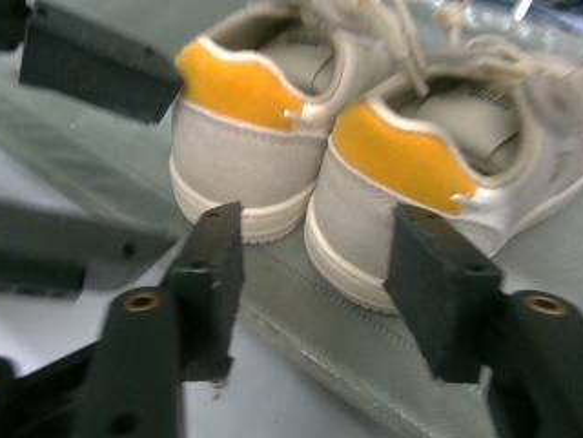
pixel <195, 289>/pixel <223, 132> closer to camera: Pixel <195, 289>
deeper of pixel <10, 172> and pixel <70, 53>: Pixel <10, 172>
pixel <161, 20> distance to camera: 26.2 cm
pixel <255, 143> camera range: 12.2 cm
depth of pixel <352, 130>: 10.8 cm
